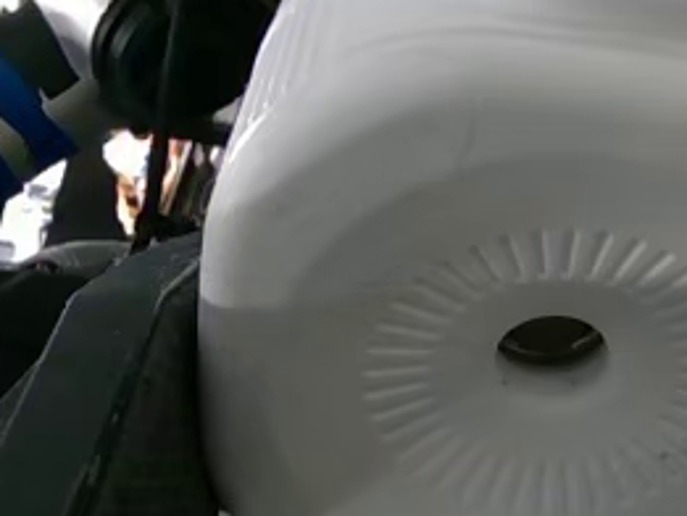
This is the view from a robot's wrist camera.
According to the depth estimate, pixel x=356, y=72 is 6.8 centimetres from the camera.
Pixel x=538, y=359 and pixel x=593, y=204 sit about 1.9 centimetres from each other.
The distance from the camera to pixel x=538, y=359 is 8.5 centimetres.
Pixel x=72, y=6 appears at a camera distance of 33.4 centimetres.
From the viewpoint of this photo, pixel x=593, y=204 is 7.0 centimetres away.
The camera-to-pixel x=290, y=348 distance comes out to 8.0 centimetres.
